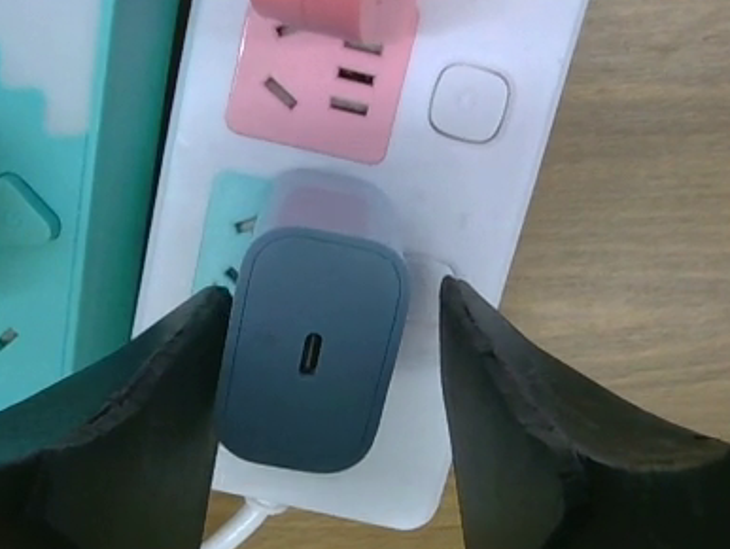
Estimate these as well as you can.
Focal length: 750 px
From the camera's view, relative to the plug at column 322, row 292, the power strip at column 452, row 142 is on the right.
Vertical direction in the photo, the power strip to the plug: down.
